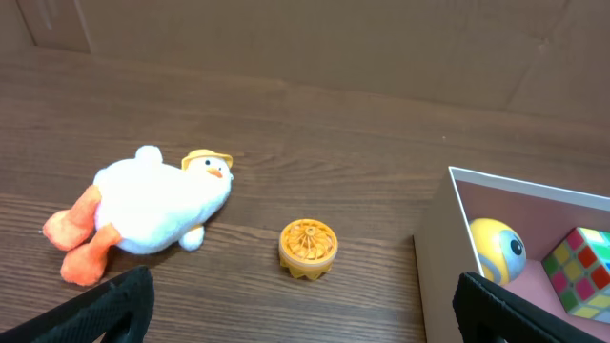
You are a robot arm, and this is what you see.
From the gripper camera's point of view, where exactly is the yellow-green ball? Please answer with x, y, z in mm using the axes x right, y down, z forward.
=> (159, 58, 253)
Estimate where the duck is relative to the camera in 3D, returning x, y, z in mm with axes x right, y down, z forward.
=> (-120, 22, 236)
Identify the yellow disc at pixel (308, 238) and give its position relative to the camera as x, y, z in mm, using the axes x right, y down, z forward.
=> (2, 59, 276)
